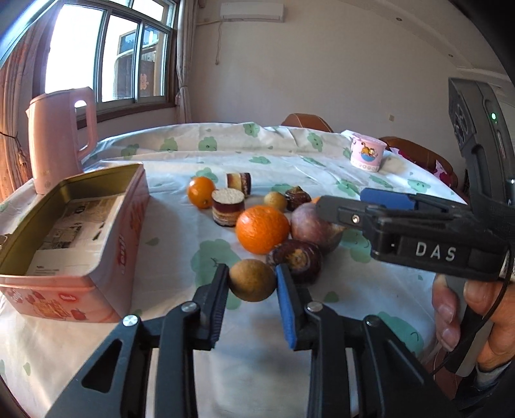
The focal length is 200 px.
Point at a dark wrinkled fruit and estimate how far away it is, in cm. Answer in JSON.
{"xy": [297, 260], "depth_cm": 13.2}
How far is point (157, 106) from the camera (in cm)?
162.1
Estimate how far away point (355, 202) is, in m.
0.112
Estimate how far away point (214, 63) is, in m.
1.887
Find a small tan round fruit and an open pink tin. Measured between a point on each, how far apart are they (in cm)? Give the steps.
Small tan round fruit: at (253, 279), depth ≈ 10.3 cm
Open pink tin: at (122, 221), depth ≈ 13.1 cm
Gap across the image ≈ 10.7 cm
Depth gap = 13.1 − 10.3 = 2.8 cm
Distance = √(gap across the image² + depth gap²) = √(10.7² + 2.8²) = 11.1 cm
